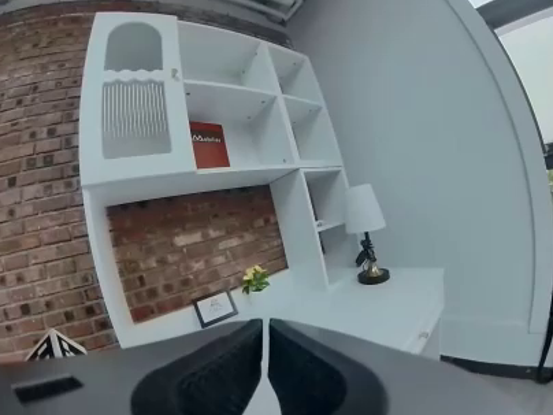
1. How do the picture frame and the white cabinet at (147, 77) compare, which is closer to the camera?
The white cabinet, it seems.
